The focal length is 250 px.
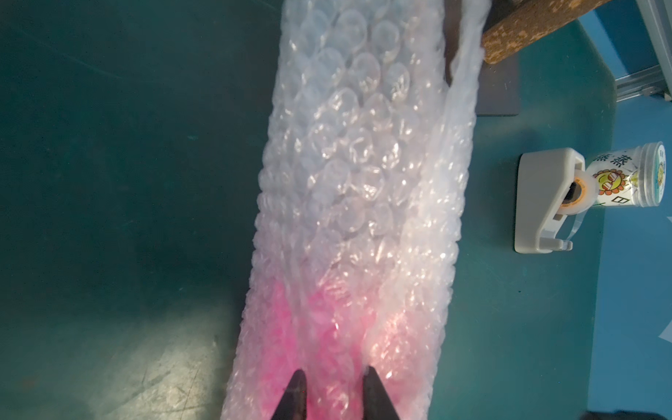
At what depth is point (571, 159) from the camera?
0.26 metres

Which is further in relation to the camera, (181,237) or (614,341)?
(614,341)

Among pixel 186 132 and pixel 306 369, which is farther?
pixel 186 132

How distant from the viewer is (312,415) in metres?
0.08

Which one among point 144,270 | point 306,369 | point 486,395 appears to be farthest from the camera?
point 486,395

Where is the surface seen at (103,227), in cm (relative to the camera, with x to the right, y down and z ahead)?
(-10.7, 0.7, 11.4)

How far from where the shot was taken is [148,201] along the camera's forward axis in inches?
4.80

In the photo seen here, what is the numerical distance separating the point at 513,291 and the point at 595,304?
0.33m

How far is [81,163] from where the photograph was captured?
11.0 centimetres

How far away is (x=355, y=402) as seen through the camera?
84 mm

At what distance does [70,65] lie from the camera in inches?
4.29

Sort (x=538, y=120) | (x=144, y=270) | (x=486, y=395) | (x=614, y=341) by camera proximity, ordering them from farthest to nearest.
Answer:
1. (x=614, y=341)
2. (x=538, y=120)
3. (x=486, y=395)
4. (x=144, y=270)

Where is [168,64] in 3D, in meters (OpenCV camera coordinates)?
(-0.084, -0.068, 0.126)

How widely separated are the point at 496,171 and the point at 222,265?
0.948 feet

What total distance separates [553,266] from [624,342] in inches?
9.97

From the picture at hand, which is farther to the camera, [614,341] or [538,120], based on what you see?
[614,341]

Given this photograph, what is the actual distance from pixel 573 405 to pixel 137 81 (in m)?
0.71

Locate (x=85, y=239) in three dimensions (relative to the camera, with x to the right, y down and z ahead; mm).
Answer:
(-113, 12, 111)

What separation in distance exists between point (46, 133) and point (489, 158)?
33.3 cm

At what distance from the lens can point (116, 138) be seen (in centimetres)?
11.6

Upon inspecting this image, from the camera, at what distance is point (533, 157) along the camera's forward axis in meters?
0.28

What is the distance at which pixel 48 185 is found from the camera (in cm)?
10.5

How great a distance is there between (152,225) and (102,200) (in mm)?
21
